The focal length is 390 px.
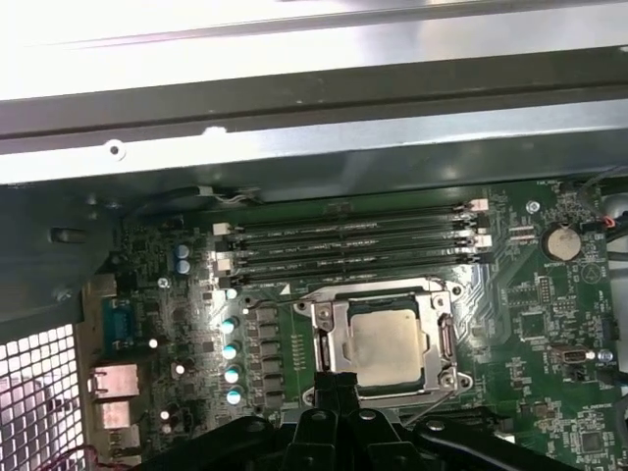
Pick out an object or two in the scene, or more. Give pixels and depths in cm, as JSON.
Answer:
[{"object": "silver cpu cover", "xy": [329, 339], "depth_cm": 22.8}, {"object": "coin battery", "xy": [561, 242], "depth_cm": 23.1}]

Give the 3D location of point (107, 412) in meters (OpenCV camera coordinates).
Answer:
(-0.109, 0.092, 0.206)

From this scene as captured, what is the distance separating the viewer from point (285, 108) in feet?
0.283

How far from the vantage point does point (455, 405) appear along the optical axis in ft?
0.768

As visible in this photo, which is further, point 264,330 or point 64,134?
point 264,330

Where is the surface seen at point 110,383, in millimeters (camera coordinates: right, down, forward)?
(-107, 76, 205)

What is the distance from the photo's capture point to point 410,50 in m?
0.089

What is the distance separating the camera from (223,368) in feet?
0.768

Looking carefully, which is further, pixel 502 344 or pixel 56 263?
pixel 502 344

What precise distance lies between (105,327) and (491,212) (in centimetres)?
23.8

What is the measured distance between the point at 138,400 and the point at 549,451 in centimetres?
24.6

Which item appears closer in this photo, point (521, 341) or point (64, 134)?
point (64, 134)

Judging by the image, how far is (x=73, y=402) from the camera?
0.192 meters

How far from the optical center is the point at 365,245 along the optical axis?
0.235 metres

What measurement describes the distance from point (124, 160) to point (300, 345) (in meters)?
0.172

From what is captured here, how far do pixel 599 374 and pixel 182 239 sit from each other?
267mm

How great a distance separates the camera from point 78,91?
0.086m

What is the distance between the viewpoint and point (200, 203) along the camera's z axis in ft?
0.726
